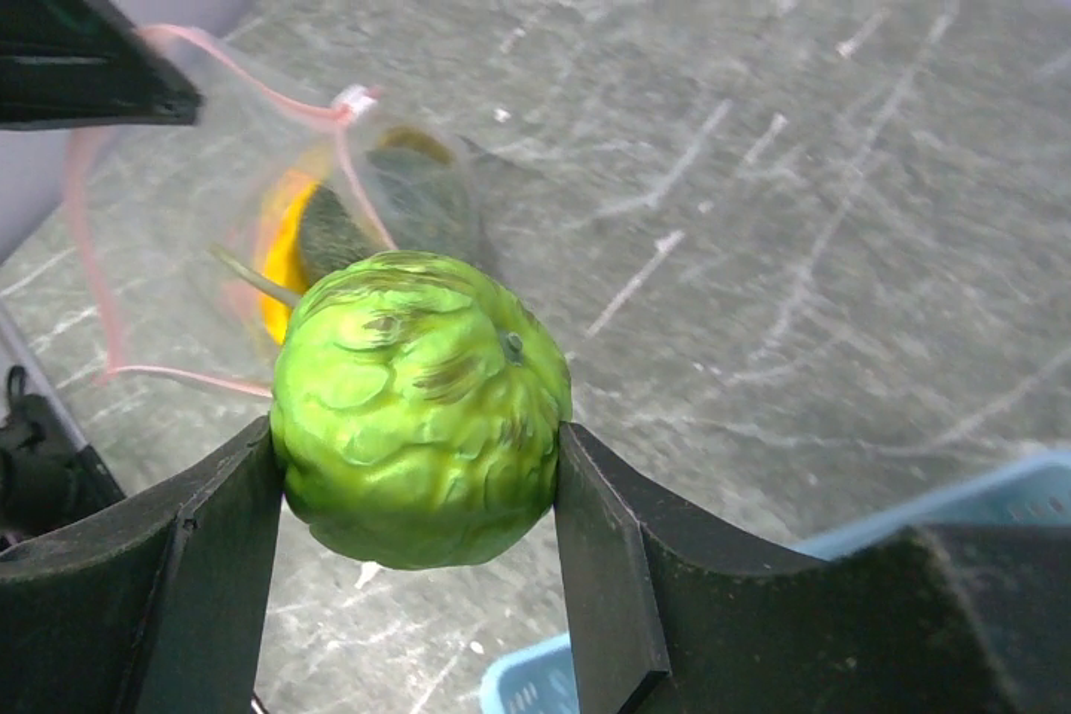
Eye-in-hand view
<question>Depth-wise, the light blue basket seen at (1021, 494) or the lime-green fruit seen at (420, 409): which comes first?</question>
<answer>The lime-green fruit, it seems.</answer>
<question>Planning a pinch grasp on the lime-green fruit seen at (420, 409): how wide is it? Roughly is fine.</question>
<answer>6 cm</answer>
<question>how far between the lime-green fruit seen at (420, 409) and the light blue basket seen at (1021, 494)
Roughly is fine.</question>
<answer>Roughly 38 cm in a straight line.</answer>
